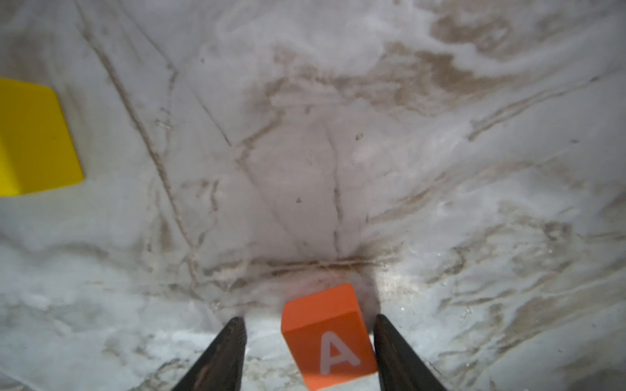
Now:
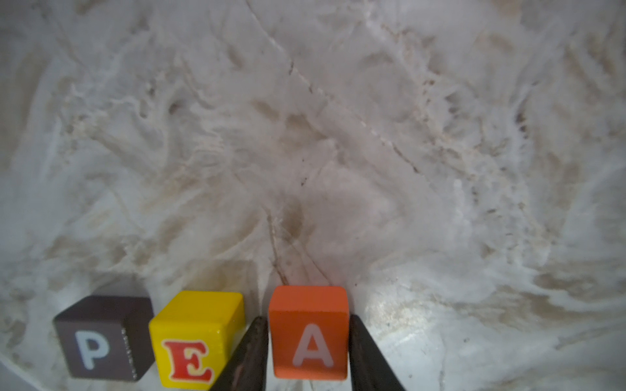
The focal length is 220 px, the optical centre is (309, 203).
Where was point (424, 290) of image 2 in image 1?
[296, 59]
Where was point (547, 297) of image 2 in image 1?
[453, 55]
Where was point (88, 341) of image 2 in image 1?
out of view
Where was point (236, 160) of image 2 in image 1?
out of view
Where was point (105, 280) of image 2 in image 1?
out of view
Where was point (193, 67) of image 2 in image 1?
out of view
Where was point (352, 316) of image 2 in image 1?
on the gripper
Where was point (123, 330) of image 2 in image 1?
out of view
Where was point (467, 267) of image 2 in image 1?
[345, 13]
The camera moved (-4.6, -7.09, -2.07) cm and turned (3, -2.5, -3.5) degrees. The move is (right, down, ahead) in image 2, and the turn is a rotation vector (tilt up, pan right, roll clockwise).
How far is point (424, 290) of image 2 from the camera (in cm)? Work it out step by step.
Same point in image 1: (296, 59)
Lens distortion: small, but non-square pixels can throw off triangulation
Depth: about 9.0 cm
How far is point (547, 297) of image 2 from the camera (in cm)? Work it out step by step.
Same point in image 1: (453, 55)
Lens distortion: small, but non-square pixels can throw off triangulation
Depth: about 8.8 cm
